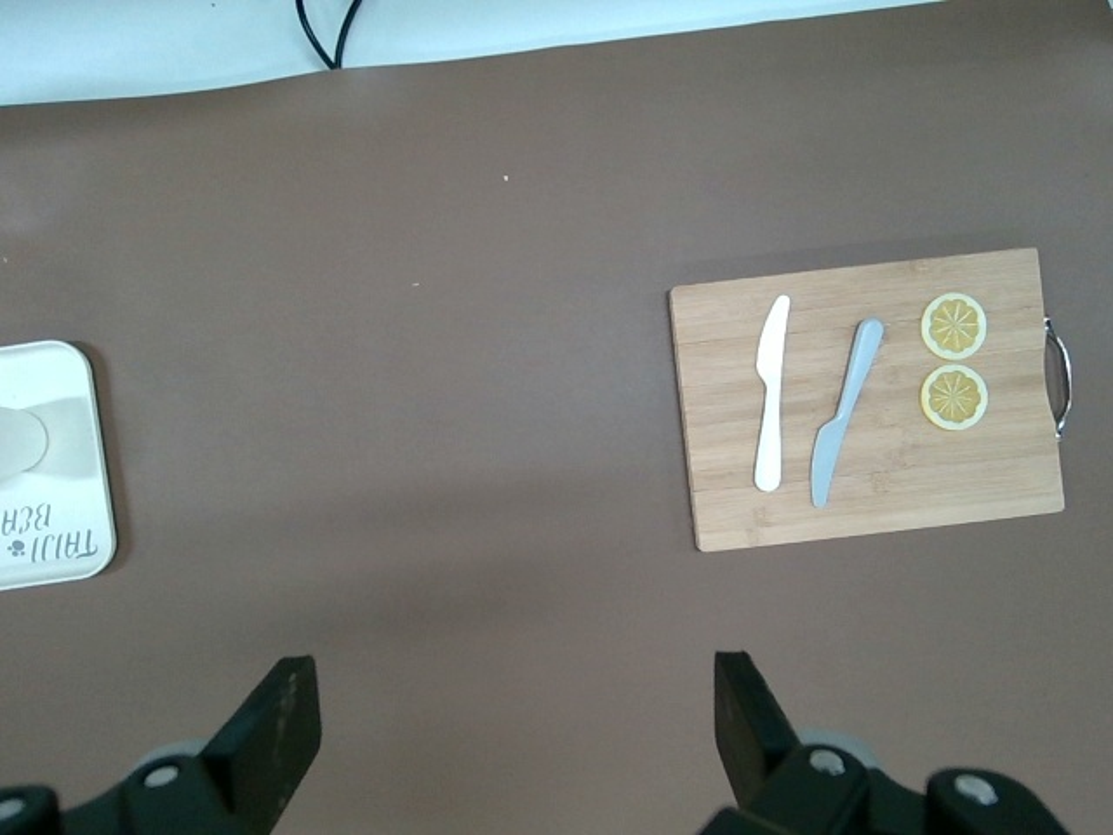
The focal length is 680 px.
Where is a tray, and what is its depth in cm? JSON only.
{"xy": [61, 514], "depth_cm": 61.7}
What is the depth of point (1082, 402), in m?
0.61
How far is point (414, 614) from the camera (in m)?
0.62
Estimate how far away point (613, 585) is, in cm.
61.4
